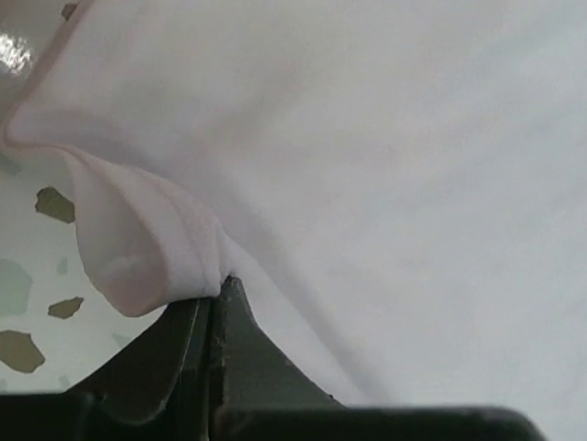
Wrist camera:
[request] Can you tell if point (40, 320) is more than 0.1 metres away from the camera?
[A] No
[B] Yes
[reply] [B]
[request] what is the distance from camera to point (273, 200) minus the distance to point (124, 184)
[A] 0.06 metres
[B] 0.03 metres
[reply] [B]
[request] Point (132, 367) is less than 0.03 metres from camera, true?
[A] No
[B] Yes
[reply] [A]
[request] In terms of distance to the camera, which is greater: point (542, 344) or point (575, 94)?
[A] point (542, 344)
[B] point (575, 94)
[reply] [A]
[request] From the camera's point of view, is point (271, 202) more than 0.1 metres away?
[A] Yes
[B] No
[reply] [A]
